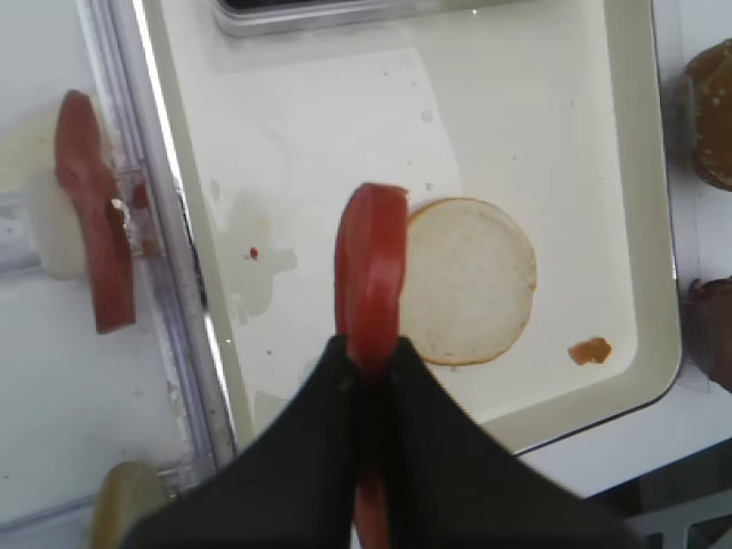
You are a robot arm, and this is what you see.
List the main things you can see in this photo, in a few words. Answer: Pale tray, round cream-coloured disc, red objects, brown buns, dark gripper
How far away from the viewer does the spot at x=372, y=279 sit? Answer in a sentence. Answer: The distance between the camera and the spot at x=372, y=279 comes out to 10.5 centimetres.
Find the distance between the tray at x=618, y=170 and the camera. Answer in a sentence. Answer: The camera is separated from the tray at x=618, y=170 by 32.7 centimetres.
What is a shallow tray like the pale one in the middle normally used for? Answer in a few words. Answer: Holding or carrying things
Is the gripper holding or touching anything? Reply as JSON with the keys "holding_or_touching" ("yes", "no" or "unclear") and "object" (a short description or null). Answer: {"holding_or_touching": "unclear", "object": null}
